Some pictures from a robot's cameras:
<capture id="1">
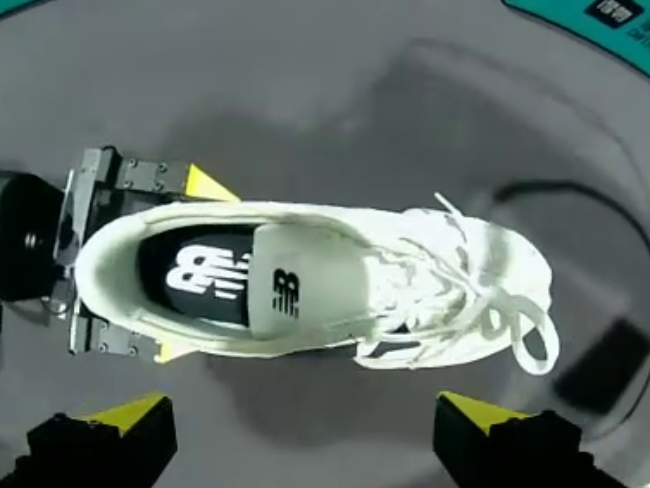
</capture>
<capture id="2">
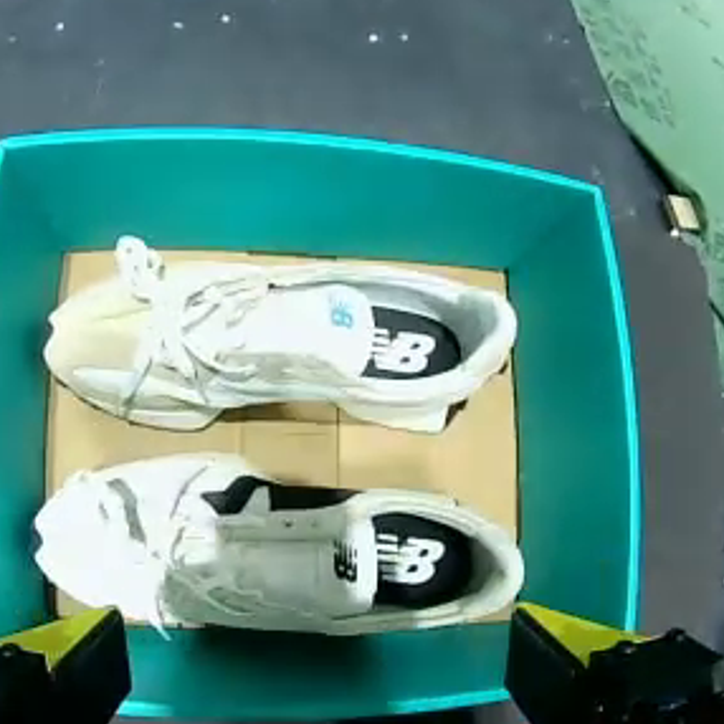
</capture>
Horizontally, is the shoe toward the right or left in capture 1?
right
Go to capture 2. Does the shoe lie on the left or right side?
left
